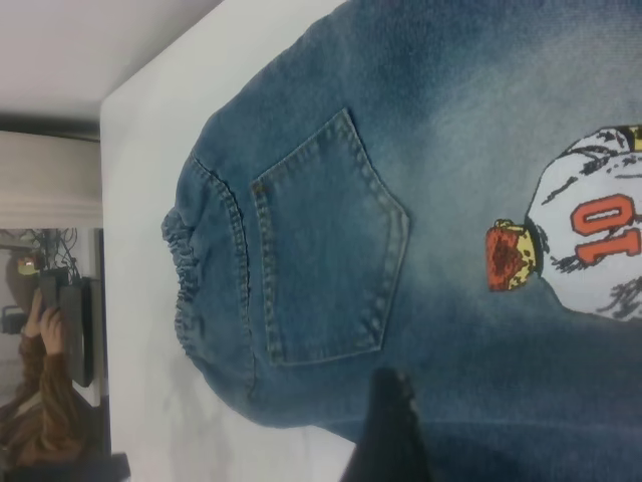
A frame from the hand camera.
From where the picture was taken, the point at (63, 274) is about 1.91m away.
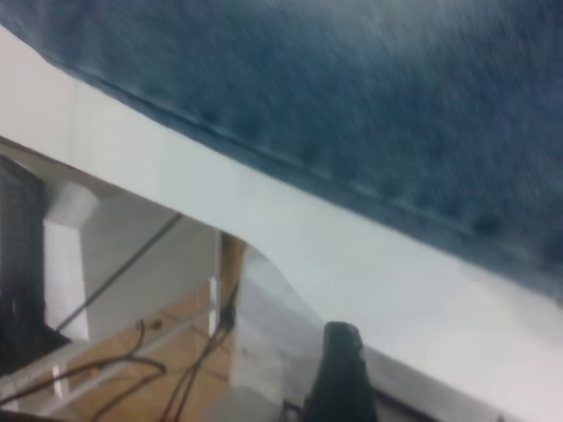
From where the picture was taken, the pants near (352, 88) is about 0.21m away.
